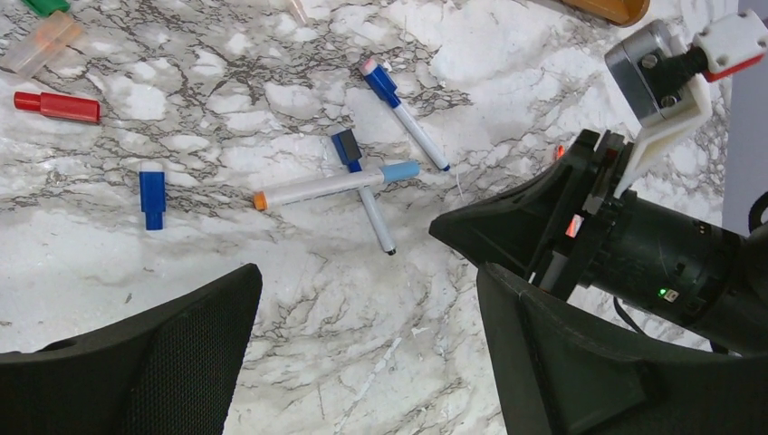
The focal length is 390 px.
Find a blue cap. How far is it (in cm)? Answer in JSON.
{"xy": [150, 172], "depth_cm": 22.4}
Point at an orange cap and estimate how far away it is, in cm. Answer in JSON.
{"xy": [260, 199], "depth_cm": 26.2}
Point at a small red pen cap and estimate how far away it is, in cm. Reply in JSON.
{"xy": [57, 106], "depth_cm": 20.0}
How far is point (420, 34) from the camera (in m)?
0.32
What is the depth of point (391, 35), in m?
0.31
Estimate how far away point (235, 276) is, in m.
0.13
